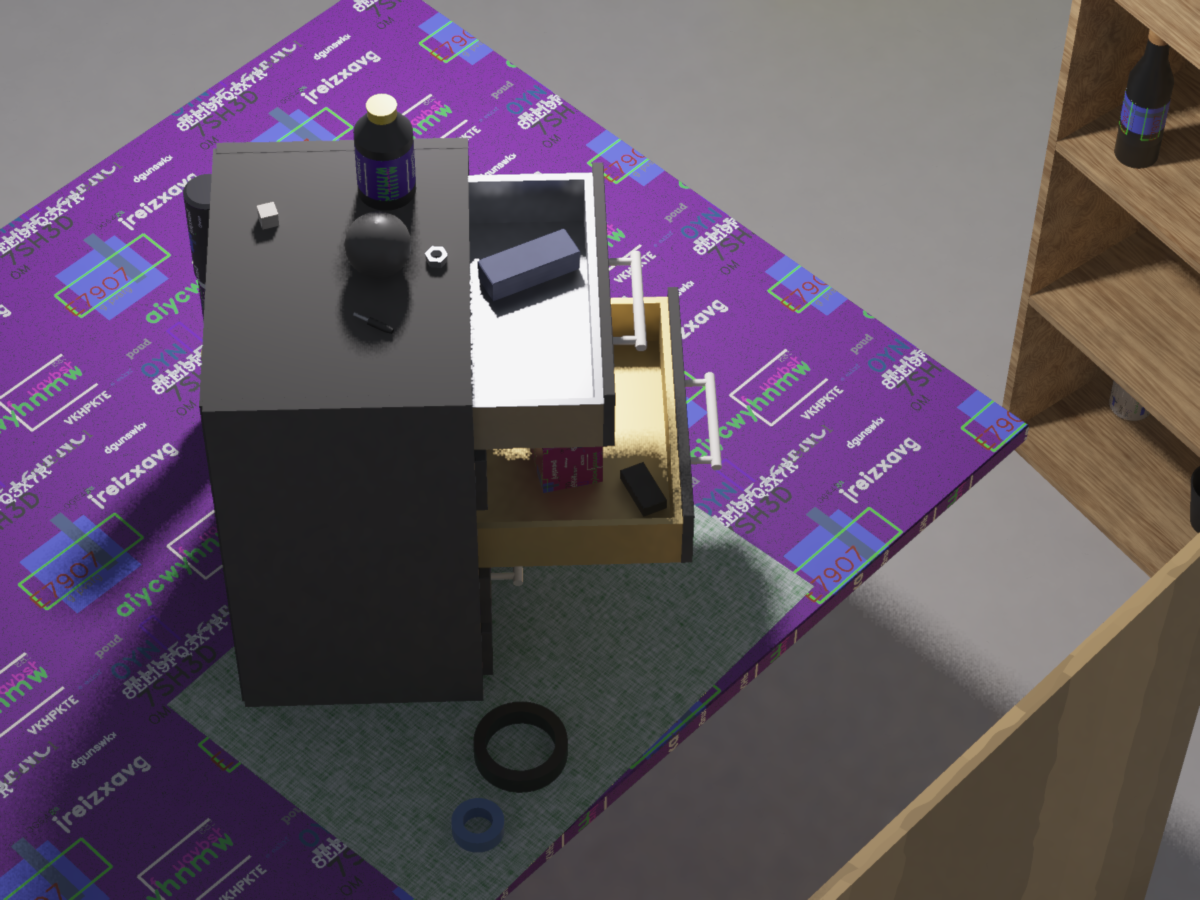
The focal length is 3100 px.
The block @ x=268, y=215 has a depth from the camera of 315 cm.
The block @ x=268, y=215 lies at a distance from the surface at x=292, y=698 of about 57 cm.
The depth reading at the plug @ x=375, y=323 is 307 cm.
